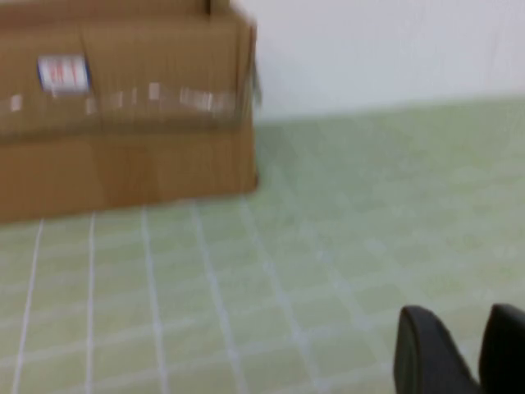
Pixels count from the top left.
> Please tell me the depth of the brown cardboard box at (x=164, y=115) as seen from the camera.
43.6 cm
